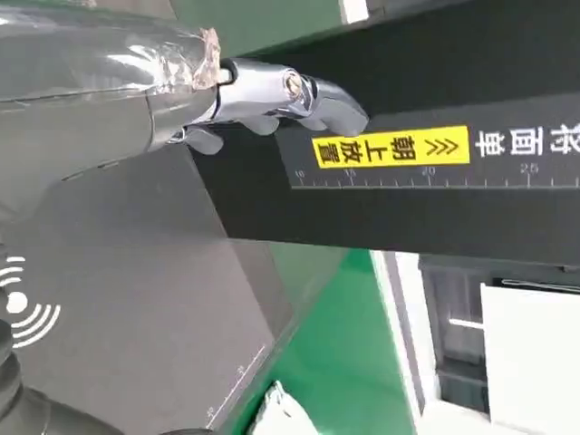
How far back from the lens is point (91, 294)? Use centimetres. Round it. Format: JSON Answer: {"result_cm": 25}
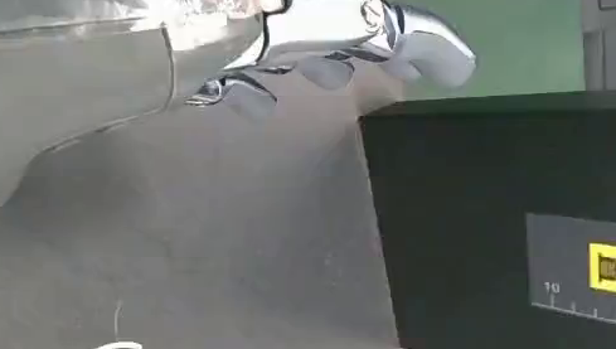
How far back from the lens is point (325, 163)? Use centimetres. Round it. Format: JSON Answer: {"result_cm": 28}
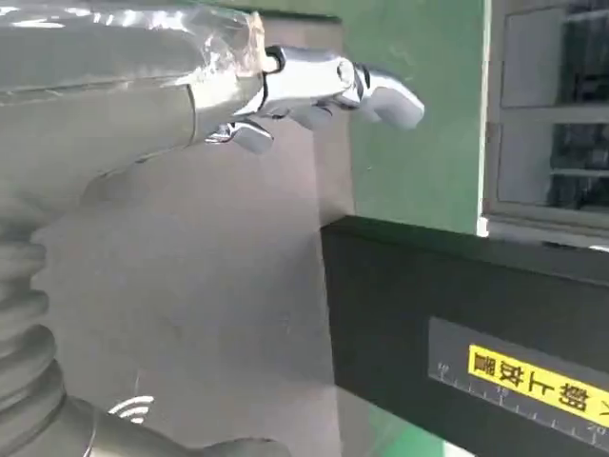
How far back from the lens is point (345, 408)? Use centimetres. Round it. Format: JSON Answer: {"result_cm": 38}
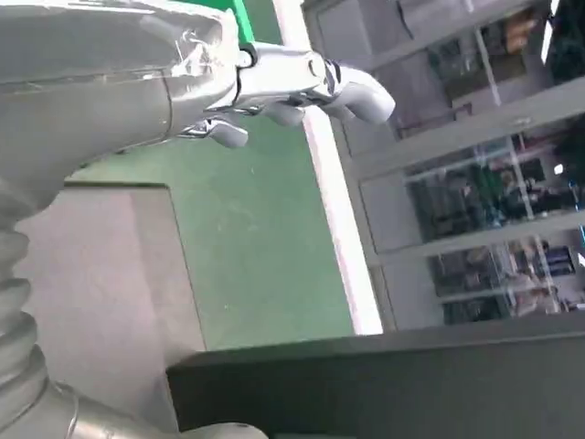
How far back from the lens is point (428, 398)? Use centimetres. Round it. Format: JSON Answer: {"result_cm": 20}
